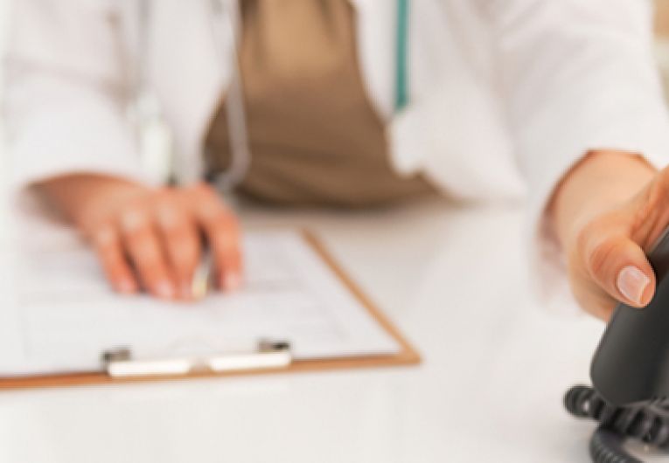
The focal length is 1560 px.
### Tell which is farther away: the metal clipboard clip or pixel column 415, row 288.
Pixel column 415, row 288.

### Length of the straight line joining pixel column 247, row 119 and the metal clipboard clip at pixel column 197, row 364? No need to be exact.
44 cm.

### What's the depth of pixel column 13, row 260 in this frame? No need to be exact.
119 cm.

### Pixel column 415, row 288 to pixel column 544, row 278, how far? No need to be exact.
15 cm.

